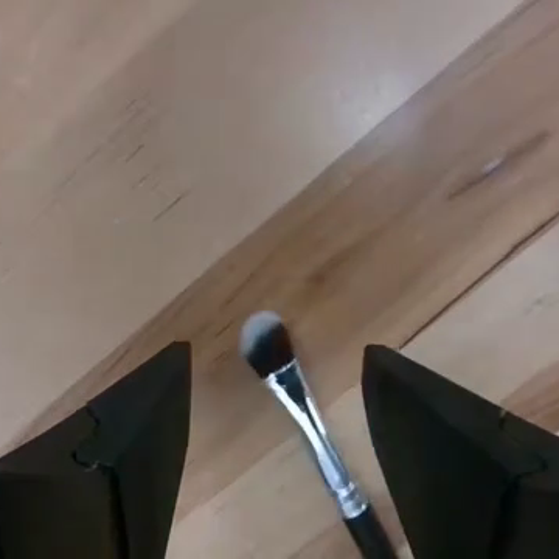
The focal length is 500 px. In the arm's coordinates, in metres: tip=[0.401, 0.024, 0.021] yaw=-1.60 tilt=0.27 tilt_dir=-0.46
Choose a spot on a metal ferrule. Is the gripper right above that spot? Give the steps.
Metal ferrule: pixel (289, 385)
Spot straight below the gripper: (270, 366)
Gap right in the image ≈ 0.005 m
Gap up in the image ≈ -0.005 m
Image right, in the arm's axes = (cos(yaw), sin(yaw)) = (cos(-1.60), sin(-1.60)) = (-0.029, -1.000)
Image up, in the arm's axes = (-sin(yaw), cos(yaw)) = (1.000, -0.029)
Move = gap right × image right + gap up × image up = 0.005 × (-0.029, -1.000) + (-0.005) × (1.000, -0.029) = (-0.005, -0.005) m
Target = tip + move = (0.401, 0.024) + (-0.005, -0.005) = (0.396, 0.019) m
Distance to move = √((-0.005)² + (-0.005)²) = 0.007 m
Lined up (within 0.02 m)? 0.007 < 0.02, so yes
